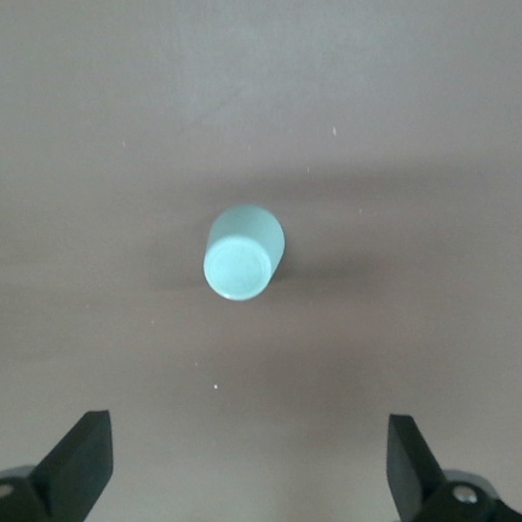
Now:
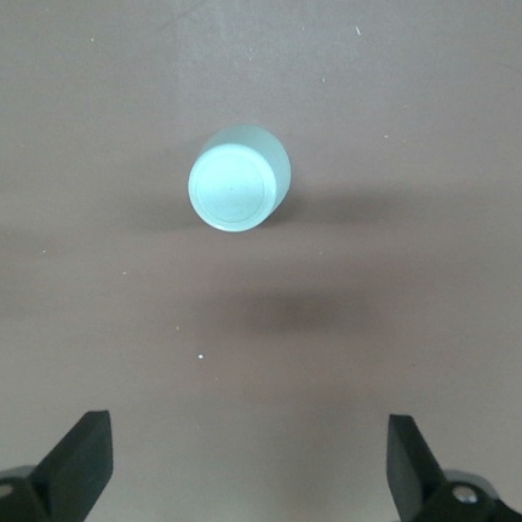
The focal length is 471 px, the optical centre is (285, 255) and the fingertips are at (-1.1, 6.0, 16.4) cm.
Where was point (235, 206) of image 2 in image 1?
[239, 282]
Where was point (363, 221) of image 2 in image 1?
[346, 277]
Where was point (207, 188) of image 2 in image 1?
[217, 268]
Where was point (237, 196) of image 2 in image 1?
[240, 274]
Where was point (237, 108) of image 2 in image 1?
[240, 192]
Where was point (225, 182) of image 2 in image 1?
[231, 264]
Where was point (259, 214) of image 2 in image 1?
[259, 287]
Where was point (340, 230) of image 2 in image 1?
[327, 285]
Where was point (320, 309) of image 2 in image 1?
[314, 350]
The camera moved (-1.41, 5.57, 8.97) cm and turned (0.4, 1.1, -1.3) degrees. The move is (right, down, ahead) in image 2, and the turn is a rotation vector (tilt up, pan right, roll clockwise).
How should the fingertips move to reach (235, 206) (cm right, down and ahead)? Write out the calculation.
In image 1: (239, 282)
Lens distortion: small
Without the rotation = (239, 282) rotated by (-0.4, -1.1, 1.3) degrees = (229, 284)
Parallax in y = 284 - 206 = 78 px
Pixels from centre = 284 - 255 = 29 px
Depth = (focal length * move down - pixels from centre * move ahead) / parallax = (471 * 5.57 - 29 * 8.97) / 78 = (2623.47 - 260.13) / 78 = 2363.34 / 78 = 30.3 cm
Right of the camera = (x - centre x) * depth / focal length = (235 - 285) * 30.3 / 471 = -3.2 cm
Down from the camera = (y - centre y) * depth / focal length = (206 - 255) * 30.3 / 471 = -3.2 cm
From the fingertips = (right, down, depth) - fingertips = (-3.2, -3.2, 30.3) - (-1.1, 6.0, 16.4) = (-2.1, -9.2, 13.9) cm
Is that point where the fingertips would close? no
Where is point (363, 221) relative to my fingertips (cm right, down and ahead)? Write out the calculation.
In image 1: (346, 277)
Lens distortion: small
Without the rotation = (346, 277) rotated by (-0.4, -1.1, 1.3) degrees = (336, 282)
Parallax in y = 282 - 221 = 61 px
Pixels from centre = 282 - 255 = 27 px
Depth = (focal length * move down - pixels from centre * move ahead) / parallax = (471 * 5.57 - 27 * 8.97) / 61 = (2623.47 - 242.19) / 61 = 2381.28 / 61 = 39.0 cm
Right of the camera = (x - centre x) * depth / focal length = (363 - 285) * 39.0 / 471 = 6.5 cm
Down from the camera = (y - centre y) * depth / focal length = (221 - 255) * 39.0 / 471 = -2.8 cm
From the fingertips = (right, down, depth) - fingertips = (6.5, -2.8, 39.0) - (-1.1, 6.0, 16.4) = (7.6, -8.8, 22.6) cm
Is that point where the fingertips would close? no
